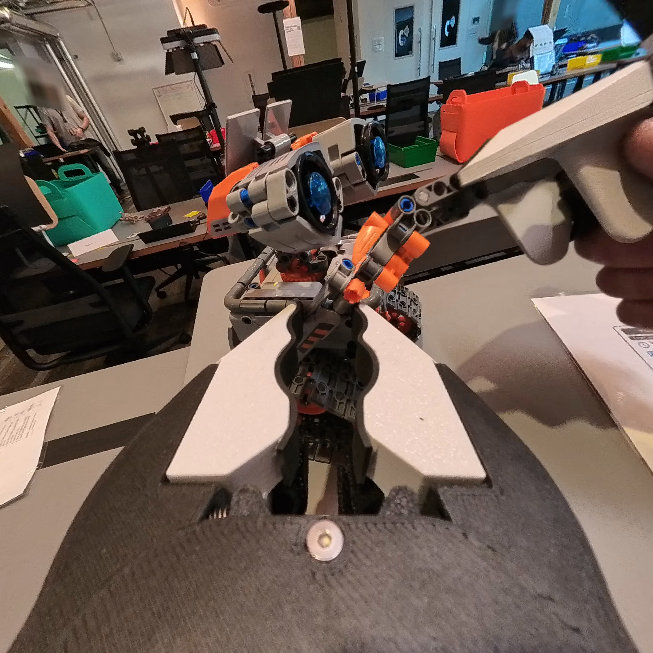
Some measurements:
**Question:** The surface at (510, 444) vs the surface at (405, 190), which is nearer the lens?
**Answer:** The surface at (510, 444).

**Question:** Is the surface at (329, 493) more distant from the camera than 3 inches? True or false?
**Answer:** True.

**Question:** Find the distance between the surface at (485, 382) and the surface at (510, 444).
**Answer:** 8 inches.

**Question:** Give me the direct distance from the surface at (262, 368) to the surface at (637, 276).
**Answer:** 7 inches.

